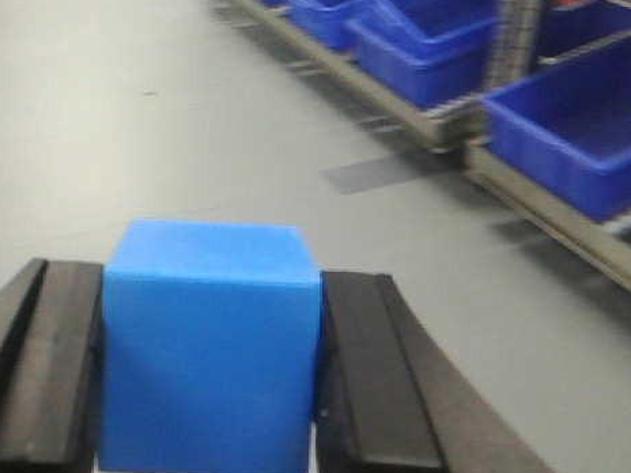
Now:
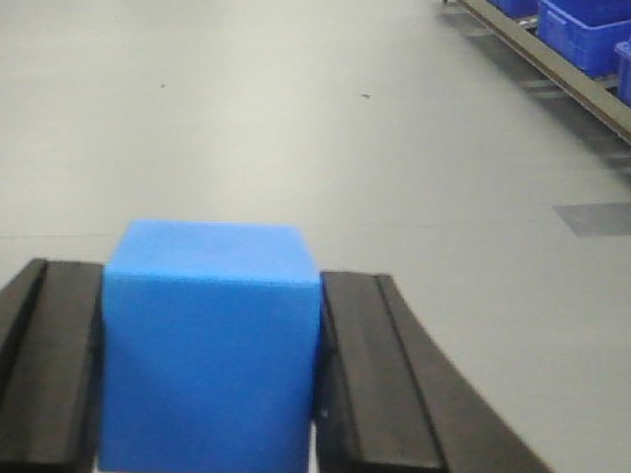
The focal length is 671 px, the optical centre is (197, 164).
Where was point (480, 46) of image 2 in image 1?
[249, 35]
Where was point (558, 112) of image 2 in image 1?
[316, 87]
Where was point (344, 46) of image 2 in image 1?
[125, 51]
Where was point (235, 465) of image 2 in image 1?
on the gripper
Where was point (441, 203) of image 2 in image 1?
[234, 192]
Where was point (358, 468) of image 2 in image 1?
on the gripper
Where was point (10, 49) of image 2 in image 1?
out of view
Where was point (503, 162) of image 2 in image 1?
[283, 144]
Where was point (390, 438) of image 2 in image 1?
on the gripper
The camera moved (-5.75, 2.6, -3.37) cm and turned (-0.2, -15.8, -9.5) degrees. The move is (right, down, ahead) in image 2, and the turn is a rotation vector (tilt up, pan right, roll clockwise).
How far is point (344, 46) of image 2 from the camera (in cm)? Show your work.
Match in image 1: (125, 51)
Lens distortion: small
Without the rotation = (125, 51) rotated by (0.2, 15.8, 9.5) degrees = (331, 52)
Shift in x = 331 - 344 = -13 px
Pixels from centre = 331 - 197 = 134 px
Depth = (focal length * move right - pixels from centre * move ahead) / shift = (671 * (-5.75) - 134 * (-3.37)) / (-13) = (-3858.25 - (-451.58)) / (-13) = -3406.67 / (-13) = 262.1 cm
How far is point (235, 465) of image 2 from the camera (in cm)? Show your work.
Match in image 1: it moves with the camera, so can't triangulate
Depth ~ 11.1 cm
